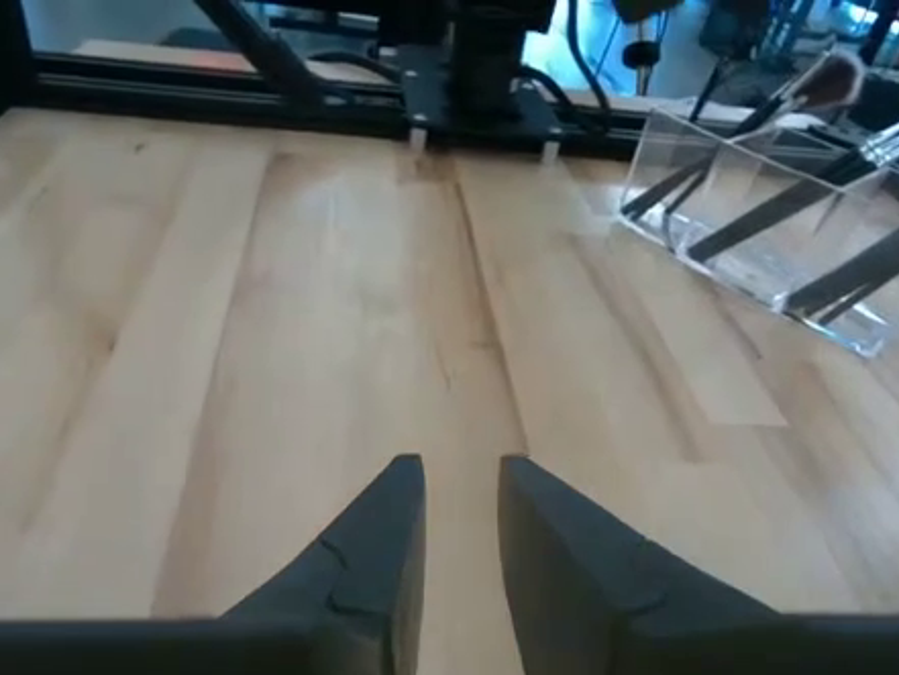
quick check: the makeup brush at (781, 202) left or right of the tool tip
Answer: right
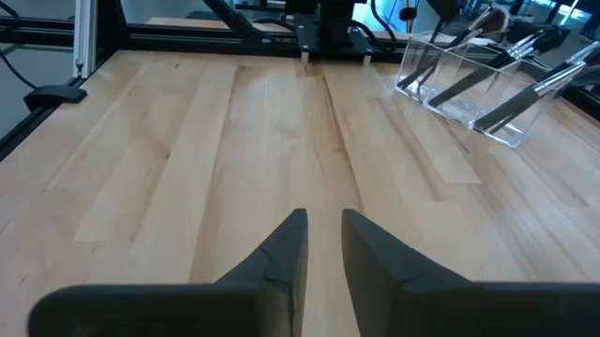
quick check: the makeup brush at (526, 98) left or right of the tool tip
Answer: right
